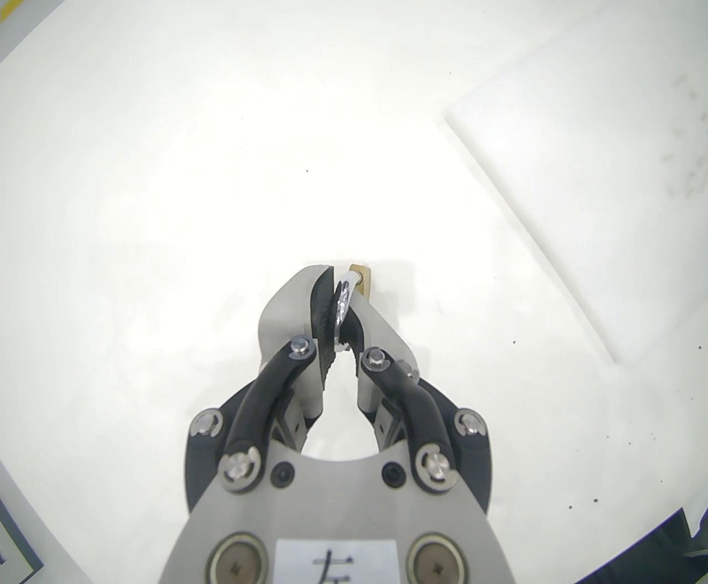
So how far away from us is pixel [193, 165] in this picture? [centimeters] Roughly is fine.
16cm from the camera.
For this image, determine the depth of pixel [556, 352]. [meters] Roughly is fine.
The camera is 0.16m from pixel [556, 352].
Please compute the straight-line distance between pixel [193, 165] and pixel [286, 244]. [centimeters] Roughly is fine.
Close to 8cm.
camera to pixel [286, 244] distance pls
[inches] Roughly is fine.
6in or so.
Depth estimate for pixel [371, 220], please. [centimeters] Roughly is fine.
About 16cm.
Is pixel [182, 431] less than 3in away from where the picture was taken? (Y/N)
N.
